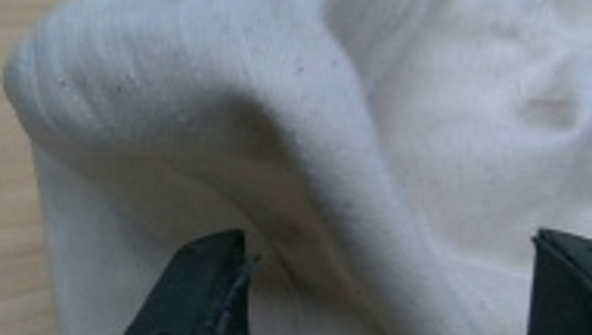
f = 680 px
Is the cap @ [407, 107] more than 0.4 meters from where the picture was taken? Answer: no
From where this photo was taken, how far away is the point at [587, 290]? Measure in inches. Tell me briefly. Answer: The point at [587, 290] sits 3.3 inches from the camera.
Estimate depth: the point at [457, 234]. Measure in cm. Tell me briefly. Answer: The distance between the lens and the point at [457, 234] is 19.8 centimeters.
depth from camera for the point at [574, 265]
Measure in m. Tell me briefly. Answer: Along the camera's viewing axis, the point at [574, 265] is 0.088 meters out.
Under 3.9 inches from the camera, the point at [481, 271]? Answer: no
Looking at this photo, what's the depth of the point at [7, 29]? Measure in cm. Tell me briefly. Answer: From the viewpoint of this photo, the point at [7, 29] is 26.3 centimeters away.
